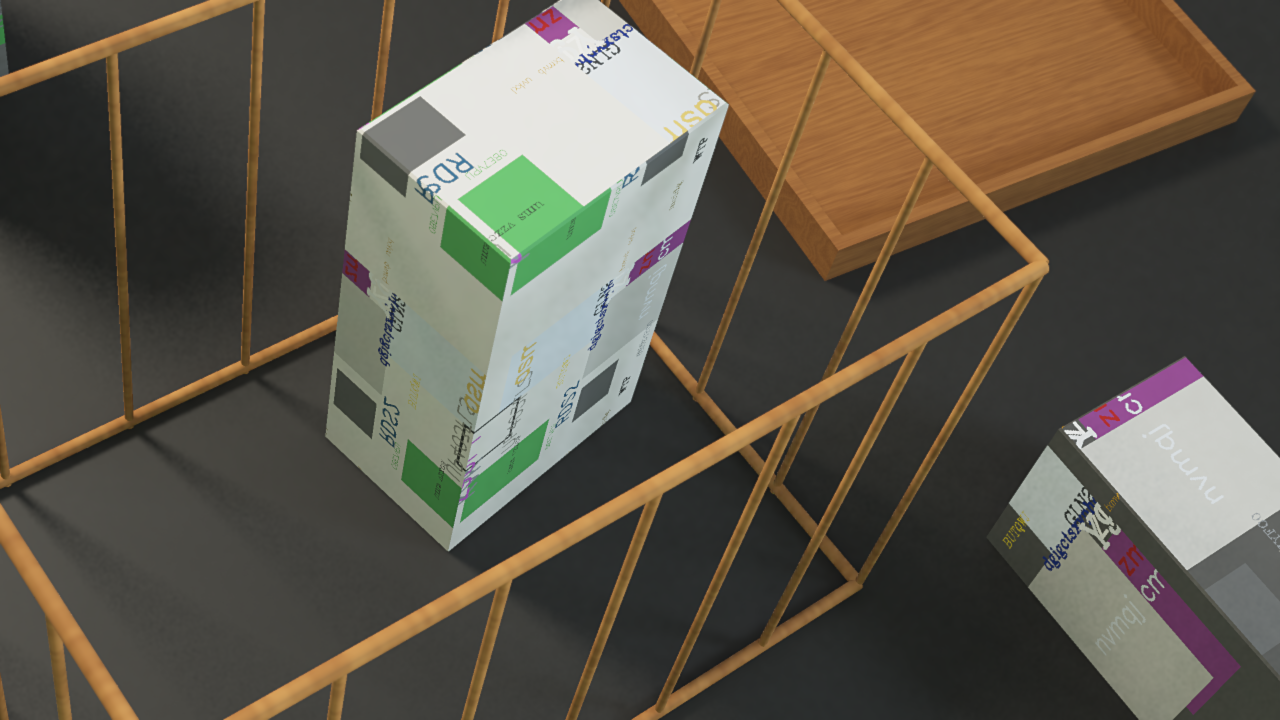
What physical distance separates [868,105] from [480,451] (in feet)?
0.927

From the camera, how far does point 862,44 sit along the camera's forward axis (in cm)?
84.0

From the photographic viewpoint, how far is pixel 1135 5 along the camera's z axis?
34.73 inches

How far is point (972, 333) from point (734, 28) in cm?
17.2

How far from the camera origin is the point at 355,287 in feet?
1.983

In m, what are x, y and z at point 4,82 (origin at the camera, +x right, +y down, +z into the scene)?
(-0.164, -0.072, 0.503)

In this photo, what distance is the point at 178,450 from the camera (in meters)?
0.669

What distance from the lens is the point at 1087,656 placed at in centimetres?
68.8

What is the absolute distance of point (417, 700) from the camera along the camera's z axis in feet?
2.076

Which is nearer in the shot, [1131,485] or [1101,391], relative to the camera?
[1131,485]

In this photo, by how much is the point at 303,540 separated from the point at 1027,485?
249 millimetres

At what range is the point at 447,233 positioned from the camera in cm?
54.8

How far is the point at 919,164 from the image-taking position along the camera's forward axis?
2.644 ft

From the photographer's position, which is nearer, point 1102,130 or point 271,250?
point 271,250

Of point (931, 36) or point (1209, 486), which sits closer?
point (1209, 486)

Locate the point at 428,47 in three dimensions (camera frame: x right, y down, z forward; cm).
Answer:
(-8.6, -12.8, 79.6)

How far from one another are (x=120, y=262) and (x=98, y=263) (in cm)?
11.9
